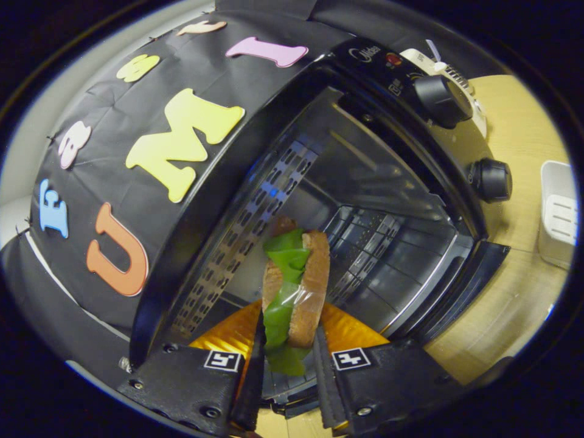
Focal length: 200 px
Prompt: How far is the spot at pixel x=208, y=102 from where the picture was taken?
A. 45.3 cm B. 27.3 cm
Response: A

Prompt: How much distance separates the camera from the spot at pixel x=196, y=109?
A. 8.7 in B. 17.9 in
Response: B

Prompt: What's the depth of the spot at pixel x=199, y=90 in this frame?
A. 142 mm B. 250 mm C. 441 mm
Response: C

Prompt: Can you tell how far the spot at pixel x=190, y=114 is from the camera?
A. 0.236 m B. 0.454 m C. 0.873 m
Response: B

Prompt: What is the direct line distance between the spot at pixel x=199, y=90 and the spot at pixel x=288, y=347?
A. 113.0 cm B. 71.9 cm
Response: B

